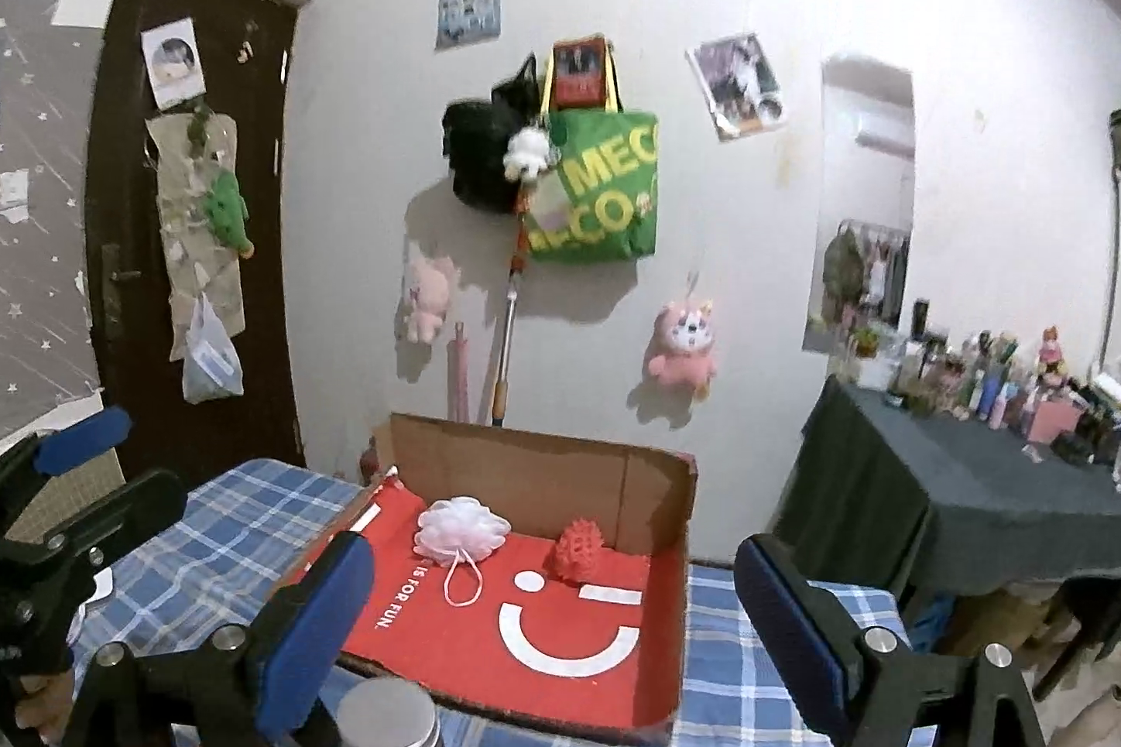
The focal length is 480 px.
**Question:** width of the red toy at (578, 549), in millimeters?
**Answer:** approximately 48 millimeters

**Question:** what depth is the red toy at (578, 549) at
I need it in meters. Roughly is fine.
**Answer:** approximately 0.47 meters

